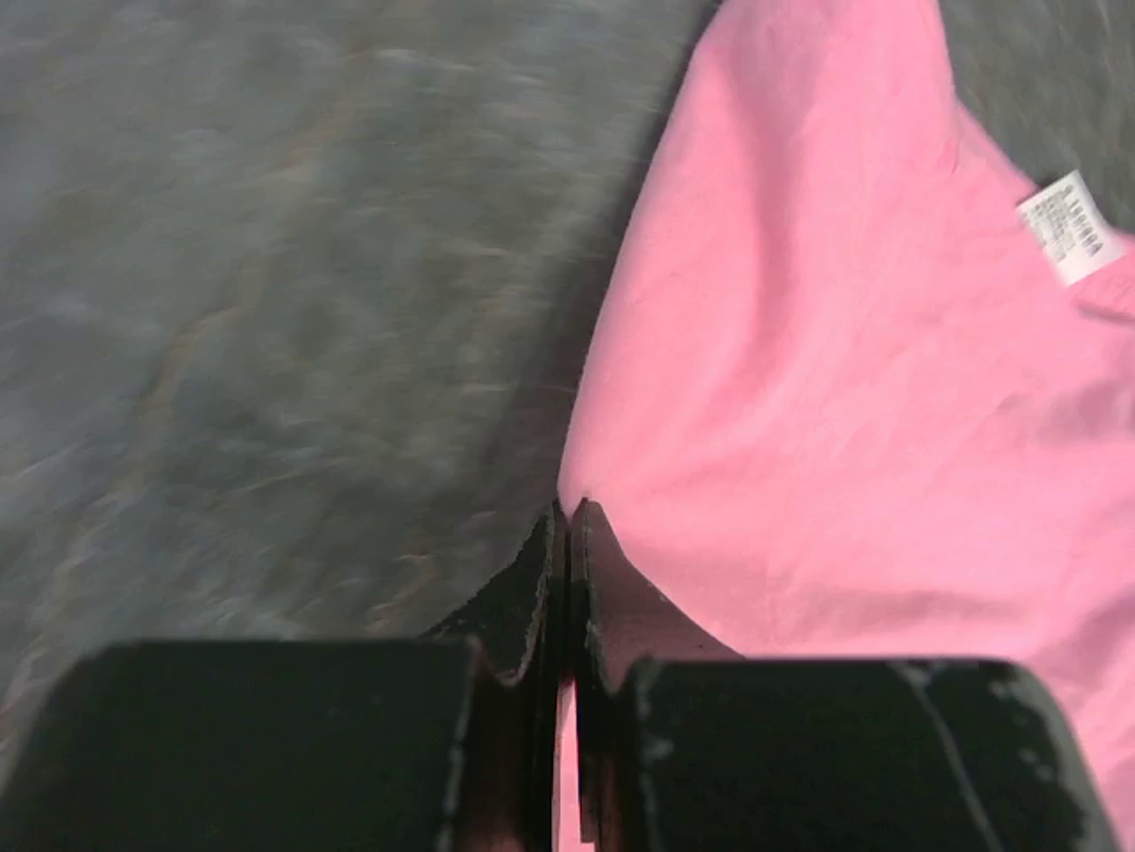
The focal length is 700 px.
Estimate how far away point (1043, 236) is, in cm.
21.0
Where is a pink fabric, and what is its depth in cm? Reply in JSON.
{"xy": [853, 426], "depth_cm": 18.8}
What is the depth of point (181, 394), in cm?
14.8
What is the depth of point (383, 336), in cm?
16.0
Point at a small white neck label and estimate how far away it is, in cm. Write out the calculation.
Location: (1073, 235)
Endpoints: (1046, 187), (1096, 271)
Size in pixels = √((1096 − 1046)² + (271 − 187)²) = 98 px
Physical size ≈ 3.1 cm
Distance from the camera = focal length × physical size ÷ size in pixels = 700 × 3.1 ÷ 98 = 22.1 cm
